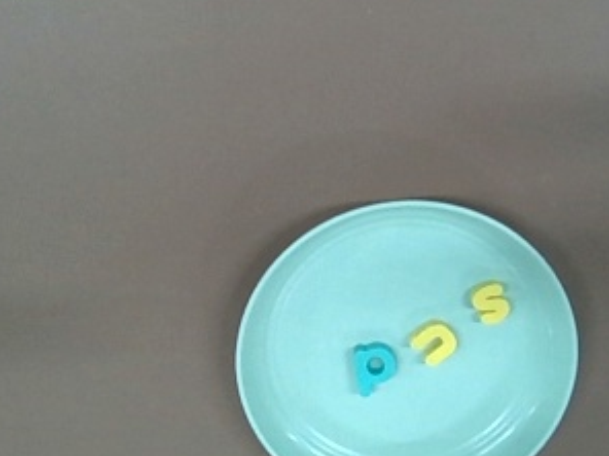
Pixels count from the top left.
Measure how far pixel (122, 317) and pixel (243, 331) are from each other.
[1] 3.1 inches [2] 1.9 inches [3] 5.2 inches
1
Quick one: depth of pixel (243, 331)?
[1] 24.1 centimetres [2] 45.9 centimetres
2
